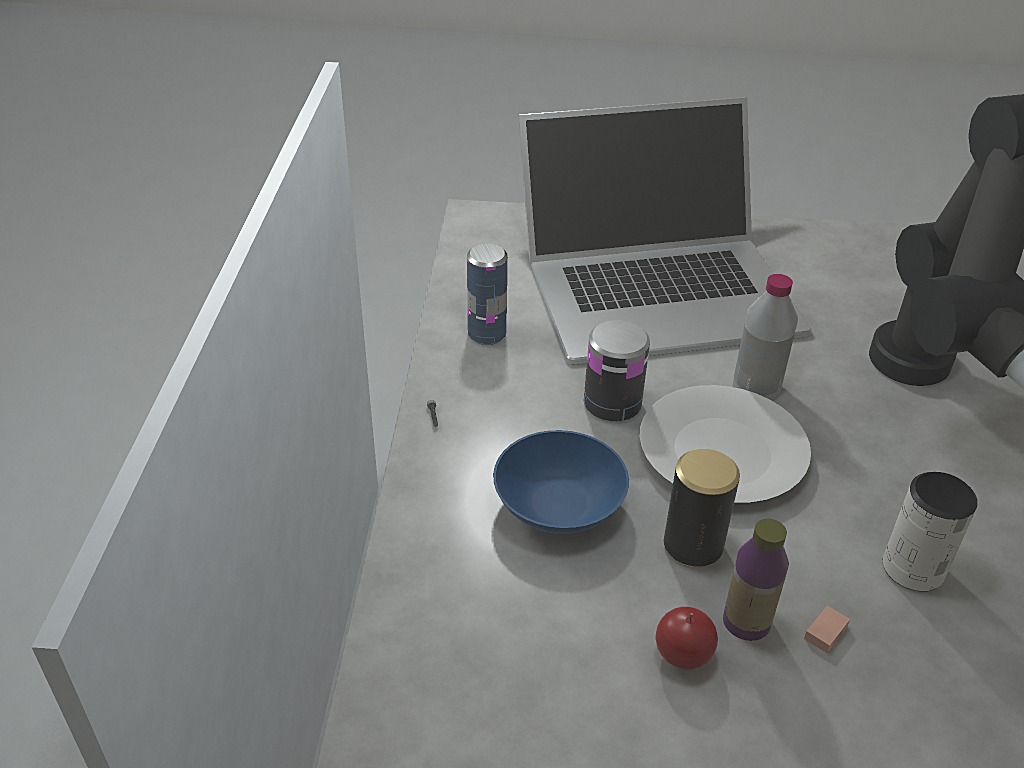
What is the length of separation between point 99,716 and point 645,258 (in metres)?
1.00

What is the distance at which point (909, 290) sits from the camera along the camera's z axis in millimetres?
1340

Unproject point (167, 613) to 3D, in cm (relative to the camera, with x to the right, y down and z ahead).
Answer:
(-33.3, 22.2, 101.5)

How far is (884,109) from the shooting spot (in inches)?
141.43

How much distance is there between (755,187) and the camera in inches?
124.97

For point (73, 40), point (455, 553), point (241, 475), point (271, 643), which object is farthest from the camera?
point (73, 40)

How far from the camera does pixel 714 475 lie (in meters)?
1.08

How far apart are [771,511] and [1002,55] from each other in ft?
10.98

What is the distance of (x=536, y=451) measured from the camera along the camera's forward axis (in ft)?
4.06

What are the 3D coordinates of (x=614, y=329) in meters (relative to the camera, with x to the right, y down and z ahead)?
(0.125, -0.067, 1.282)

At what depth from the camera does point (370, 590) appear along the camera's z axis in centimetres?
111.1

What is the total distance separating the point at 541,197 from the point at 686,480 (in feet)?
2.03

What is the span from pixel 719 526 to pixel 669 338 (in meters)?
0.39

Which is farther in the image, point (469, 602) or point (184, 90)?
point (184, 90)

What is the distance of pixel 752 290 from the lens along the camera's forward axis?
151.8 centimetres

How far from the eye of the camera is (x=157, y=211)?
3010mm

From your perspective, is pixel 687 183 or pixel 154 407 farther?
pixel 687 183
